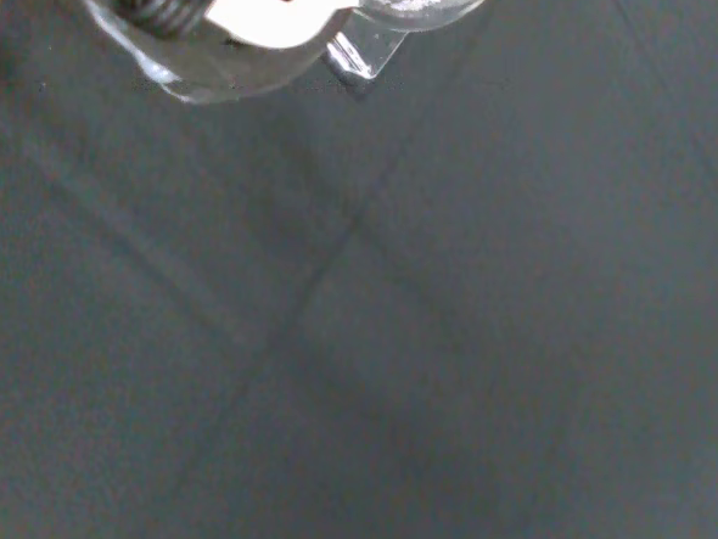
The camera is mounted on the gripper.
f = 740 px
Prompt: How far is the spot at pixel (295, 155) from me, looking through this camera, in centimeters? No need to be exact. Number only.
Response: 38

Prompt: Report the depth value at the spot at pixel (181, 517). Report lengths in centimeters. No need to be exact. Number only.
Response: 33

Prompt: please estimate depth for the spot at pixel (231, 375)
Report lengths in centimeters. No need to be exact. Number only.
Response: 35

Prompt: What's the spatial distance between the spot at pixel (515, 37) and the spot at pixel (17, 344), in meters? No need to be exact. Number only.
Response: 0.37

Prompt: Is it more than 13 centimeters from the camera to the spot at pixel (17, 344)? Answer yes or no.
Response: Yes

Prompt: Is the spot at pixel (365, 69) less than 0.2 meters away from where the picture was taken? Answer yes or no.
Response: No

